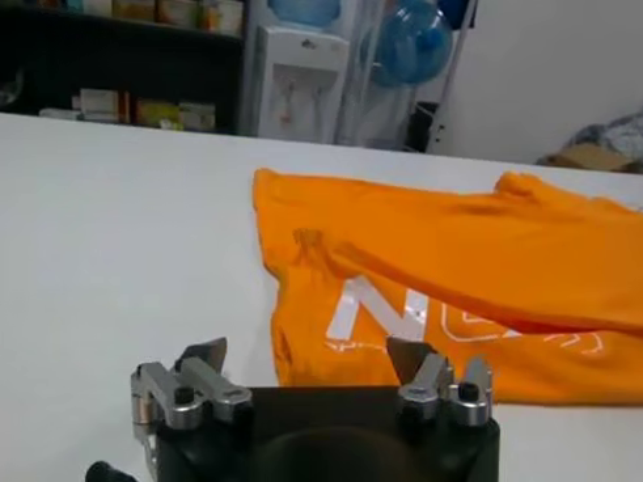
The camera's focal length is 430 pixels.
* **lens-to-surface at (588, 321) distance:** 0.33 metres
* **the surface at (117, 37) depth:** 1.60 metres
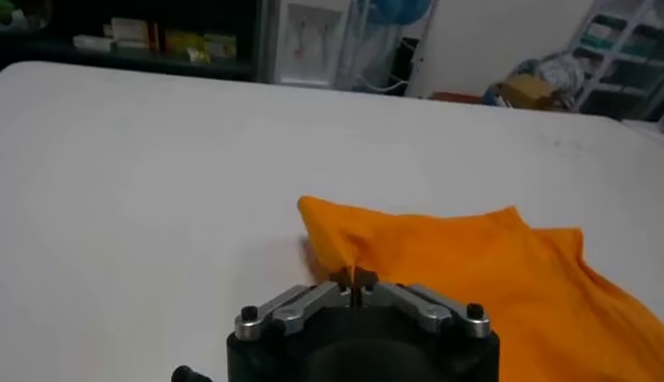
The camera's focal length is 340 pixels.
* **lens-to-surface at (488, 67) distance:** 2.20 metres
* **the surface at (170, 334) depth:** 0.21 metres
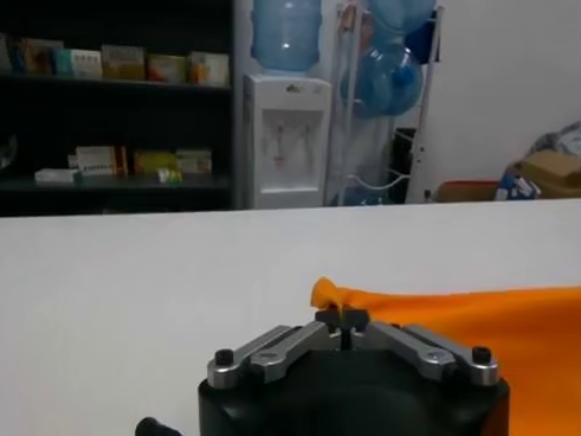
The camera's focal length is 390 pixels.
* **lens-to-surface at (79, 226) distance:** 0.46 metres
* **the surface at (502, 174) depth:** 2.19 metres
